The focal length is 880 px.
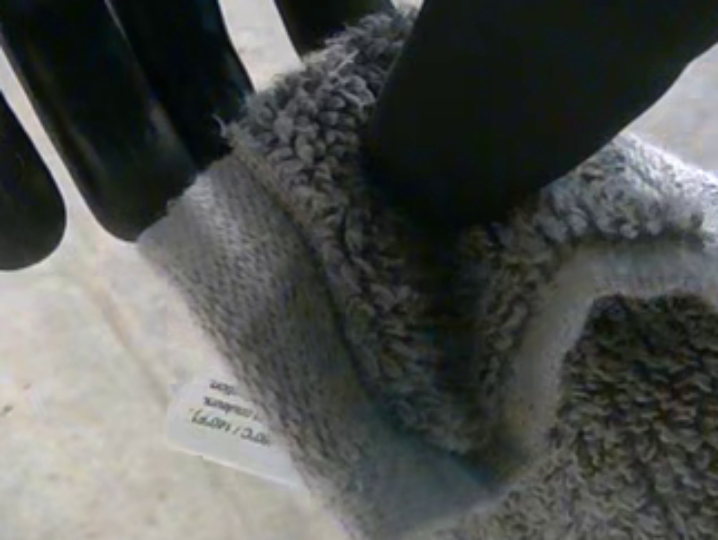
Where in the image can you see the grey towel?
[685,445]

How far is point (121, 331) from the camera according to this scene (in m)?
0.84

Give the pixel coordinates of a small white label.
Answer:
(235, 425)

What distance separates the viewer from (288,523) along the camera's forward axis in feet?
2.59

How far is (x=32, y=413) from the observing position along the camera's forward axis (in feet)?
2.59

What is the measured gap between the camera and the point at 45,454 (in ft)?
2.54

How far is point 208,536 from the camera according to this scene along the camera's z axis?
0.77 meters
